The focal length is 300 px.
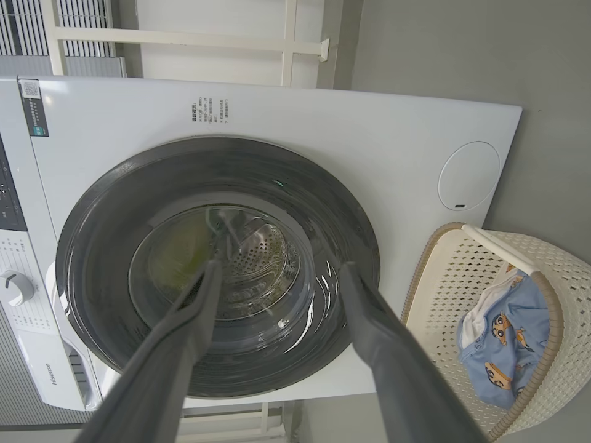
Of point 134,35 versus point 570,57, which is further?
point 134,35

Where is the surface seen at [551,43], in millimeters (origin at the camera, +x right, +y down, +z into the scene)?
(340, -237, 412)

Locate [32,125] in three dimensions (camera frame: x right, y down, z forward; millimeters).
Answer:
(-307, -112, 326)

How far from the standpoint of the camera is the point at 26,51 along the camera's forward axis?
38.93 inches

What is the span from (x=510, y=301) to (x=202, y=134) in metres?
0.444

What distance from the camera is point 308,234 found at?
43.3cm

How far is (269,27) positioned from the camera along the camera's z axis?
1028 mm

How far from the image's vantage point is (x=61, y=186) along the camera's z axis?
14.15 inches

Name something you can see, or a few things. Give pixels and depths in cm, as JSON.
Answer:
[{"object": "knob", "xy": [12, 288], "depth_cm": 38.9}]

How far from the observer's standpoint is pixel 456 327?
0.542 metres

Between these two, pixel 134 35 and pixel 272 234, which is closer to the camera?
pixel 272 234

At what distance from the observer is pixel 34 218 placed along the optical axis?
0.369 metres

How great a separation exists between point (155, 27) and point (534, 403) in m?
1.278

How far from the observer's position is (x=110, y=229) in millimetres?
357

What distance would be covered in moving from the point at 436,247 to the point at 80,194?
1.640ft

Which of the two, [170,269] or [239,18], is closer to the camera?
[170,269]

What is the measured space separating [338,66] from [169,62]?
576 millimetres

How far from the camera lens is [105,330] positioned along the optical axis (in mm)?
425
